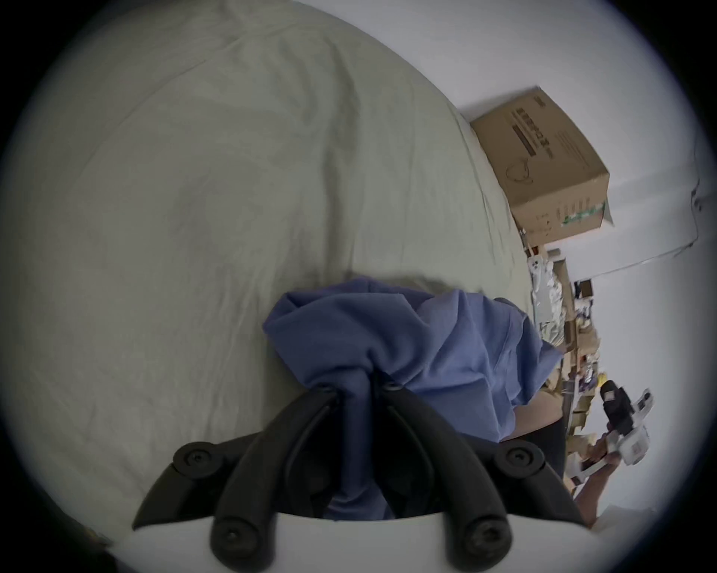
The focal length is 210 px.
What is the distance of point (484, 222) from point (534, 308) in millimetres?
521

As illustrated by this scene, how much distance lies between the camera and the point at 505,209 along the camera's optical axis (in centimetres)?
56.2

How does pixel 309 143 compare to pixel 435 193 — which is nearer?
pixel 309 143

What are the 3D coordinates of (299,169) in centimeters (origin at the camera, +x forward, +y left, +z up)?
(12.0, 3.8, 7.6)

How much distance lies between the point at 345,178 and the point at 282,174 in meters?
0.049

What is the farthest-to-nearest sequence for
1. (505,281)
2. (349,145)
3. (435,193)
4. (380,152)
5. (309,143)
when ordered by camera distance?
(505,281) → (435,193) → (380,152) → (349,145) → (309,143)

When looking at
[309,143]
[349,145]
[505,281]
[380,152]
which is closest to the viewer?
[309,143]

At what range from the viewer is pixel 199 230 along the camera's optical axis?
0.262 feet

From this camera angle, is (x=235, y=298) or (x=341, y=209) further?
(x=341, y=209)

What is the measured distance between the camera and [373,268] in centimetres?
13.9

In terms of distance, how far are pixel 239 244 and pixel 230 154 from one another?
5.8 cm

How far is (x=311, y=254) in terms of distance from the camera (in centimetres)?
11.5

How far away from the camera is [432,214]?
20.7 centimetres

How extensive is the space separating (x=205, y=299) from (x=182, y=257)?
2.3 centimetres

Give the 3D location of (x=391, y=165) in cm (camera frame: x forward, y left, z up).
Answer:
(18.2, -3.1, 11.8)

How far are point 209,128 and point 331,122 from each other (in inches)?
4.06

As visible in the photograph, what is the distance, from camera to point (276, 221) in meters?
0.106

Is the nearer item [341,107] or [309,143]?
[309,143]

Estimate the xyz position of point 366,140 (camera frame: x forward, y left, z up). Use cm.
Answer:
(16.8, -0.7, 13.8)

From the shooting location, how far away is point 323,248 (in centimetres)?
12.0

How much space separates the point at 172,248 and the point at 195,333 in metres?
0.040

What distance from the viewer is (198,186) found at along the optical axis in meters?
0.081

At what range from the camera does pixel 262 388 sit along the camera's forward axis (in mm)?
84
